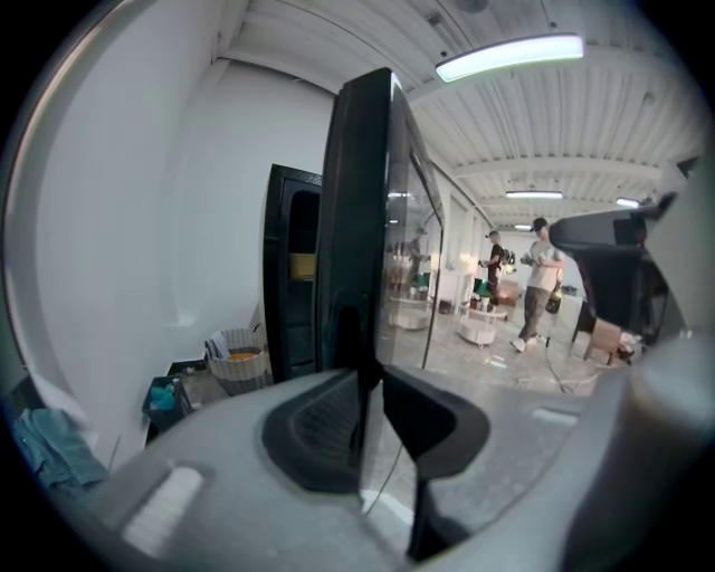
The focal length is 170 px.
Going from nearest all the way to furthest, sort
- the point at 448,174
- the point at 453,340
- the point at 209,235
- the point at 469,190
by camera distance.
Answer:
the point at 209,235 → the point at 453,340 → the point at 448,174 → the point at 469,190

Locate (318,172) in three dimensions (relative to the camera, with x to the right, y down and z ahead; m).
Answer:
(-0.422, -1.067, 1.418)

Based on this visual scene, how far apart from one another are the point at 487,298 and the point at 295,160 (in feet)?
8.66

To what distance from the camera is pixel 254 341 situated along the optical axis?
0.98 m

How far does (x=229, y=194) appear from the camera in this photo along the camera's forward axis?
3.340 ft

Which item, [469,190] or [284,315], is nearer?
[284,315]

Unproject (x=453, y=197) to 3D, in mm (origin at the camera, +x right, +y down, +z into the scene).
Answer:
(1889, -1821, 3069)

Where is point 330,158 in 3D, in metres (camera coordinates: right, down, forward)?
(-0.023, -0.088, 0.101)

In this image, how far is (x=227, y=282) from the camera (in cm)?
113.3

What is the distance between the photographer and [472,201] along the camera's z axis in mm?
3616

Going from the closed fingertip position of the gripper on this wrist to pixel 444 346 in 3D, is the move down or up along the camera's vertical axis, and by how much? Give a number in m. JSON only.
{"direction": "down", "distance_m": 0.613}

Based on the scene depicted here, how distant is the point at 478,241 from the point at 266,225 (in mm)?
5402

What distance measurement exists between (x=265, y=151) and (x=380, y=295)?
1716 mm

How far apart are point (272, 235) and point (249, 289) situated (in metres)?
1.34

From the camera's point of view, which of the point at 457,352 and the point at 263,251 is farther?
the point at 457,352

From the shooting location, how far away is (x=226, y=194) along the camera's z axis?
100.3cm

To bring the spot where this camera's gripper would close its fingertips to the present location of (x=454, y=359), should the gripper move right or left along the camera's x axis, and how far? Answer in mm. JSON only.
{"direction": "right", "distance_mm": 857}

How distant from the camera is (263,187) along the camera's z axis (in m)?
1.16

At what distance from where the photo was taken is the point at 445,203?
2.83 meters

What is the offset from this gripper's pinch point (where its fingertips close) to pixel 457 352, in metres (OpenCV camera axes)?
(0.959, 0.653, 1.415)

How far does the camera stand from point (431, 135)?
6.346 ft

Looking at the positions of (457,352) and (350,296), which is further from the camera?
(457,352)

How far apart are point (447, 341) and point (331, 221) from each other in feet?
6.66

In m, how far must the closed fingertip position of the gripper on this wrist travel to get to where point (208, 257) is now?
1.51

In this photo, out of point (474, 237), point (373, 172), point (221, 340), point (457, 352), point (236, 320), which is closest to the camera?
point (373, 172)

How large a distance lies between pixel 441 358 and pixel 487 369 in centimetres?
45.8

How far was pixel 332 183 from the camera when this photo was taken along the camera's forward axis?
3.98 inches
